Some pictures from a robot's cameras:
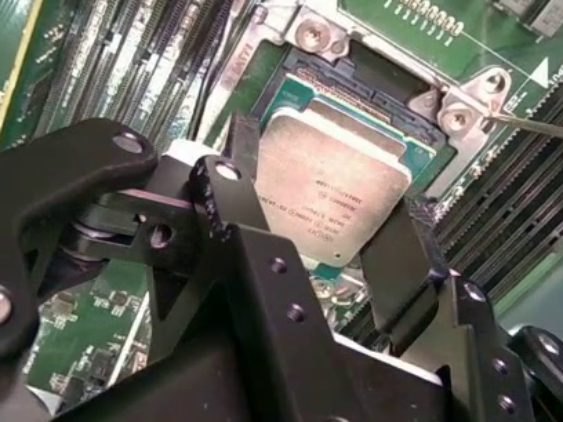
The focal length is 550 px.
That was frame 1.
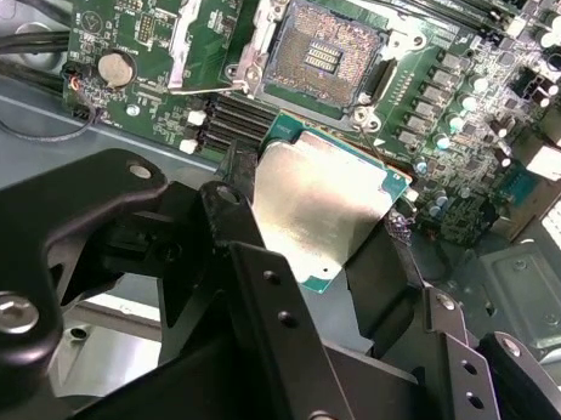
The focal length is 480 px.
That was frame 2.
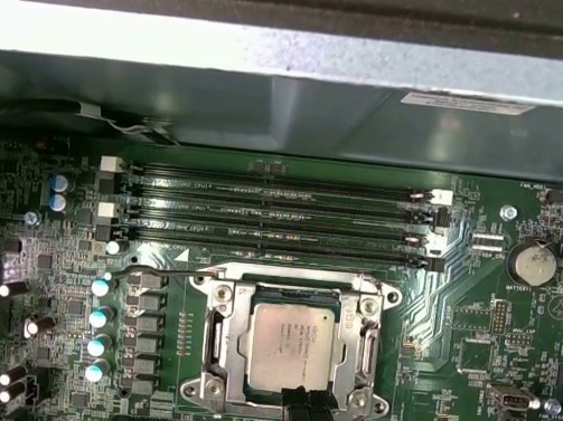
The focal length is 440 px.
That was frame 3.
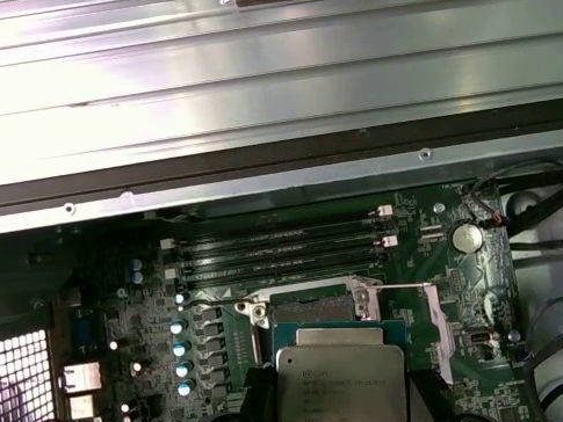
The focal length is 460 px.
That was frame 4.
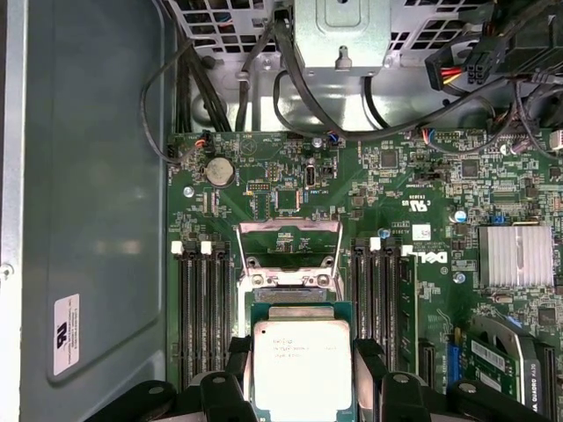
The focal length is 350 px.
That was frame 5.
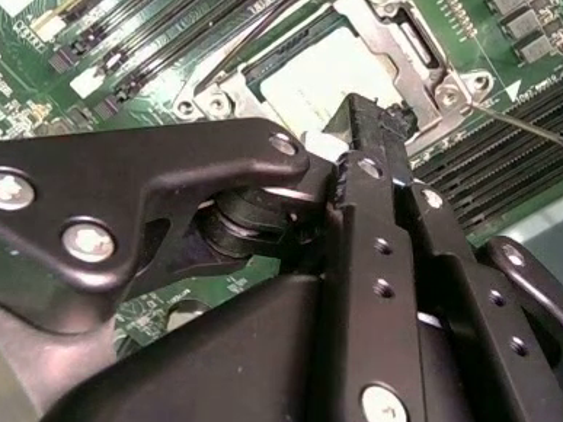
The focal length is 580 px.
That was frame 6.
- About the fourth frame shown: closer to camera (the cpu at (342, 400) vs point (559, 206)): The cpu at (342, 400).
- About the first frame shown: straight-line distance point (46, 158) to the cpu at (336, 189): 0.078 meters.
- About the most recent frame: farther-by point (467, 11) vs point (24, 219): 0.119 meters.
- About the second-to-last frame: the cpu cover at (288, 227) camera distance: 0.250 meters.
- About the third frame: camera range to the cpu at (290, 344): 0.205 meters.
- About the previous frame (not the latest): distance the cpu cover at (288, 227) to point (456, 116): 0.153 meters.
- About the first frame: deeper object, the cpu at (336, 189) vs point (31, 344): The cpu at (336, 189).
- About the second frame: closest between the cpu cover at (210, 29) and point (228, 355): Point (228, 355).
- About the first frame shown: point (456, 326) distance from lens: 0.105 meters.
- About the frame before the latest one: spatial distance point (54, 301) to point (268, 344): 0.088 meters.
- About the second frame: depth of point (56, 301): 0.067 meters.
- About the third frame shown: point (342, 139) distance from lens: 0.169 meters.
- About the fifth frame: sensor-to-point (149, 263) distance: 0.231 meters.
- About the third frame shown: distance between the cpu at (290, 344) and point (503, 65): 0.166 meters.
